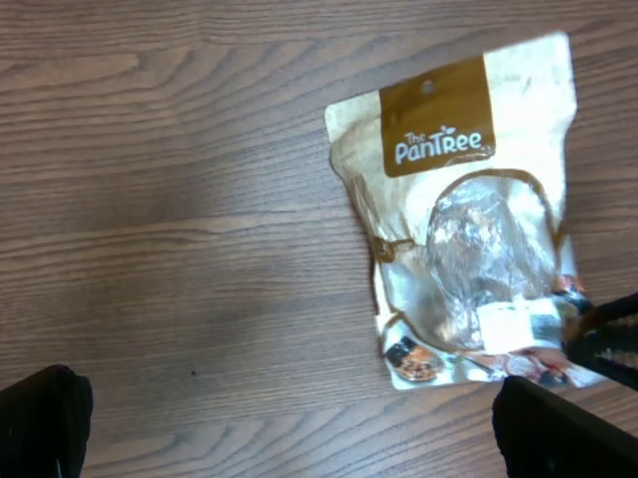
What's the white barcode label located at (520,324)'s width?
3.2 centimetres

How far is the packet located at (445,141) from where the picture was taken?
27.4 centimetres

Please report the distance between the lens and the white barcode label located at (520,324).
28.6 centimetres

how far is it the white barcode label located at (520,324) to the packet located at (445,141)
13.1 centimetres

